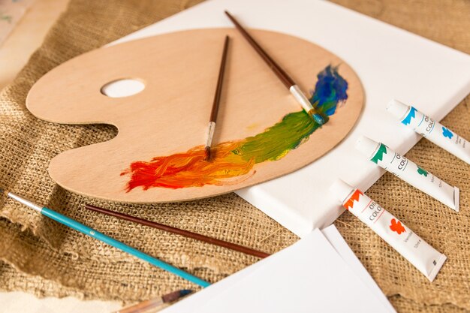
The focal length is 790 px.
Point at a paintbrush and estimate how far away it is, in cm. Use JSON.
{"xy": [179, 231], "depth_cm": 60.4}
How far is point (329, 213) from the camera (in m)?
0.602
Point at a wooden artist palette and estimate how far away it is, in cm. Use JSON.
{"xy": [188, 114], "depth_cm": 67.8}
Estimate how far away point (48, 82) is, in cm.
72.1
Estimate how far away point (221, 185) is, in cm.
61.5
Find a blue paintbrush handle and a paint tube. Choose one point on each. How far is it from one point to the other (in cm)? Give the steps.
Blue paintbrush handle: pixel (120, 246), depth ≈ 59.6 cm
Paint tube: pixel (390, 229), depth ≈ 59.0 cm
Gap in the image plane ≈ 20.3 cm
Depth gap = 59.6 − 59.0 = 0.6 cm
Total distance = √(gap in the image plane² + depth gap²) = √(20.3² + 0.6²) = 20.3 cm
